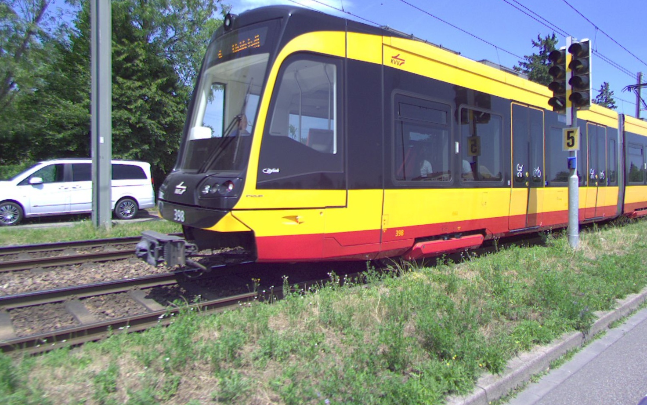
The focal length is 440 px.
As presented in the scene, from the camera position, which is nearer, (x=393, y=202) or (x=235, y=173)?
(x=235, y=173)

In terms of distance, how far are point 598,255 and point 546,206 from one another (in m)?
2.28

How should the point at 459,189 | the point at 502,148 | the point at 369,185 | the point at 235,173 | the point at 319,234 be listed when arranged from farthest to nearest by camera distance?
the point at 502,148
the point at 459,189
the point at 369,185
the point at 319,234
the point at 235,173

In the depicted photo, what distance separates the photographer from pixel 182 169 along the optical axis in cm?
510

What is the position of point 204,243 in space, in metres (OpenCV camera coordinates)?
(-1.49, 0.49, 5.43)

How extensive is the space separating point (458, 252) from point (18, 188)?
12.0 m

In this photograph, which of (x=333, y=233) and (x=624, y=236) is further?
(x=624, y=236)

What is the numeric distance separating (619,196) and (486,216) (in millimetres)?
7456

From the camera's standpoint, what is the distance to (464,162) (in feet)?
24.6

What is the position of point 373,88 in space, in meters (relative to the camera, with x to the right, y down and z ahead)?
(0.64, -1.40, 5.51)

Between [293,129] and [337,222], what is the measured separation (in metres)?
1.92

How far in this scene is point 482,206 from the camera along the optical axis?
7582mm

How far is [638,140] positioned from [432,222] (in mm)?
11208

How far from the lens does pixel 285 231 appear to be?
198 inches

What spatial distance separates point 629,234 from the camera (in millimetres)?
9566

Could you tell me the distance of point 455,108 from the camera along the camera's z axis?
6.95 metres

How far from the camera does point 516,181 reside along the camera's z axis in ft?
27.7

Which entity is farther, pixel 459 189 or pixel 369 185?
pixel 459 189

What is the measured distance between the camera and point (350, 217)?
18.1 feet

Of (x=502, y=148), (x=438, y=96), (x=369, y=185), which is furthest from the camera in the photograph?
(x=502, y=148)

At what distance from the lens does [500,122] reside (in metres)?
7.91

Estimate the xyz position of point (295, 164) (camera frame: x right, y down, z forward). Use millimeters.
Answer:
(-325, -420, 4991)

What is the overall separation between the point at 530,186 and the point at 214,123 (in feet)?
21.6
